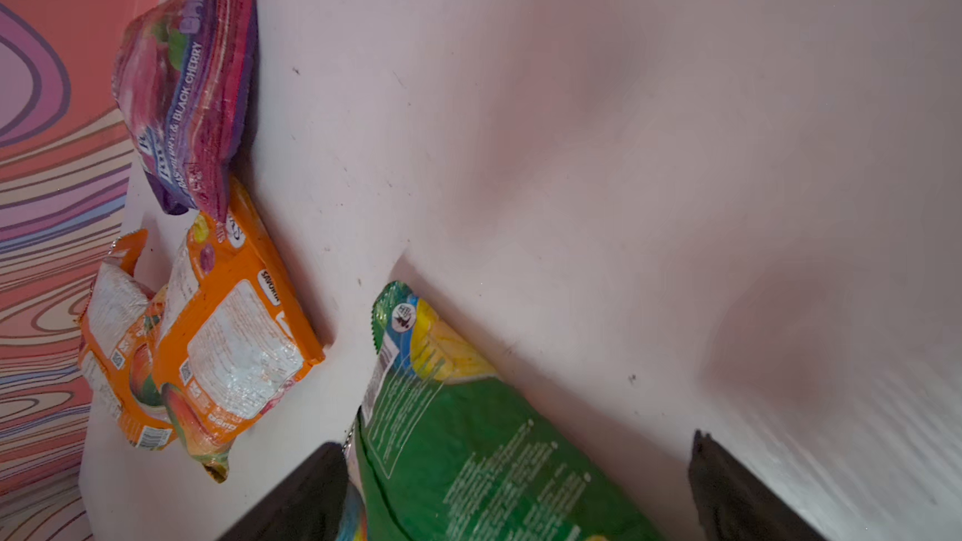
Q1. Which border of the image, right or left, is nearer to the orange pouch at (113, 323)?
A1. Left

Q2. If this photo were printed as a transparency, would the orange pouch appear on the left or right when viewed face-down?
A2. Right

